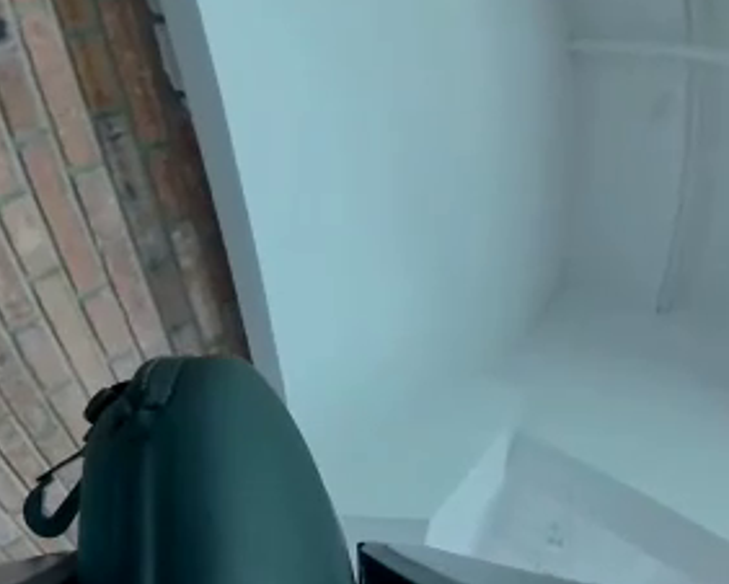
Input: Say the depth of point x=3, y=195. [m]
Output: 0.374 metres
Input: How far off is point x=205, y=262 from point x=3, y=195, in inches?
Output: 13.6 inches
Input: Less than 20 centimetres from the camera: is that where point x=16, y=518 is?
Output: Nope
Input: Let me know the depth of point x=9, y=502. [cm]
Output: 40.9 centimetres
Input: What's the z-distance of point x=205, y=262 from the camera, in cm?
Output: 64.9 centimetres
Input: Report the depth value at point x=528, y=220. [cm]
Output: 145.4 centimetres
